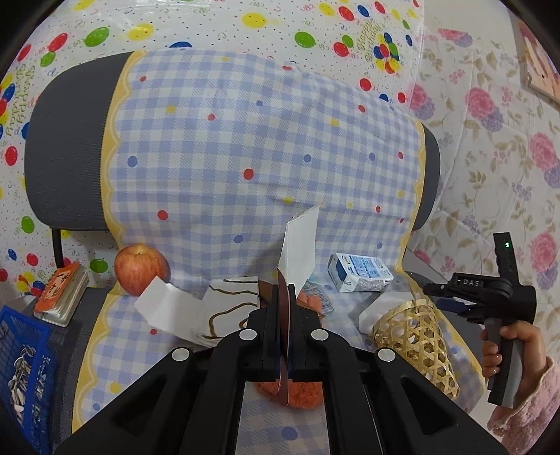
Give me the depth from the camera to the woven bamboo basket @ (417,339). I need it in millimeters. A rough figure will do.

~186 millimetres

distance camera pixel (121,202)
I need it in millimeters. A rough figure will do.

~229 millimetres

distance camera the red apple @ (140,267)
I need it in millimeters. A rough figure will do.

~242 millimetres

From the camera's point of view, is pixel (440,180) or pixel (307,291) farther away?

Pixel (440,180)

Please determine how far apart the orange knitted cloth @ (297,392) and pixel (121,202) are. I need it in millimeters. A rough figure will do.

~304 millimetres

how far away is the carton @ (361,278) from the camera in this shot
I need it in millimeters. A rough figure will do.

~342 millimetres

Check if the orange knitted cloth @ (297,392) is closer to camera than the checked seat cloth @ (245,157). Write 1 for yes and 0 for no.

1

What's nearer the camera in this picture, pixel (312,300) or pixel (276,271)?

Pixel (312,300)

